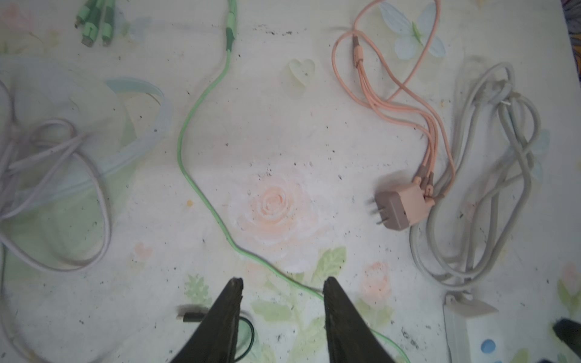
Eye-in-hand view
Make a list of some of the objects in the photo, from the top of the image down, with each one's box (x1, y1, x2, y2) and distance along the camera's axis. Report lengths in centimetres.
- pink cable: [331, 0, 456, 200], 25.1 cm
- green cable: [101, 0, 115, 46], 20.8 cm
- white cable: [410, 63, 540, 291], 28.7 cm
- white power adapter: [443, 295, 507, 363], 23.4 cm
- black cable: [178, 312, 206, 323], 19.8 cm

